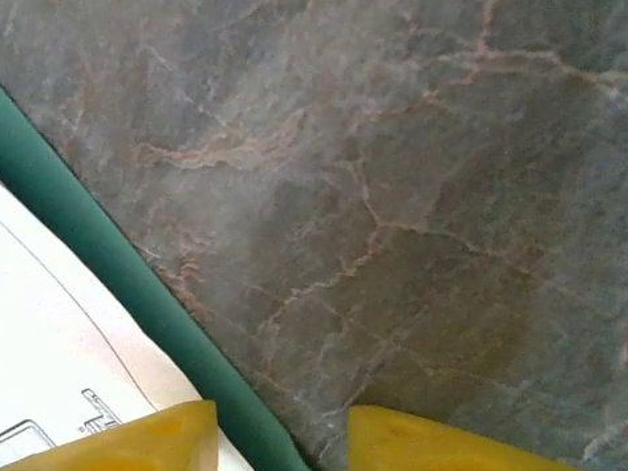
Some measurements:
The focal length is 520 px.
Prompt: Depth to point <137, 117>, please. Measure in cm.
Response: 7.8 centimeters.

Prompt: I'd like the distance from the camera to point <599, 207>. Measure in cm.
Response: 6.1 centimeters.

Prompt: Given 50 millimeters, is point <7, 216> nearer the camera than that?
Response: No.

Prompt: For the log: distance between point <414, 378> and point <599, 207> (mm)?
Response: 37 millimeters.

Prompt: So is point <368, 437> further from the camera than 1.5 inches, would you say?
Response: Yes.

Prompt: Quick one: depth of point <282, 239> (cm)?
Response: 7.9 centimeters.

